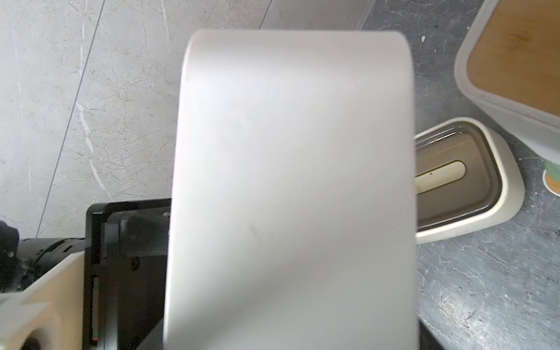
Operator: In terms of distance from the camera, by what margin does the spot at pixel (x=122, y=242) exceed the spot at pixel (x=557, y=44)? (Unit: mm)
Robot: 60 mm
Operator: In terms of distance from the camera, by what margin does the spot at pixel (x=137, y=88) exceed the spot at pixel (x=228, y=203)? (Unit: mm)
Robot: 467 mm
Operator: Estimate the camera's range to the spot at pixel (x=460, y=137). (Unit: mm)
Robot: 372 mm
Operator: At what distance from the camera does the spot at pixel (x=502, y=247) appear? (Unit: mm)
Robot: 383 mm
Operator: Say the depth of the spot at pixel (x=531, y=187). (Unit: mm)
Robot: 366 mm
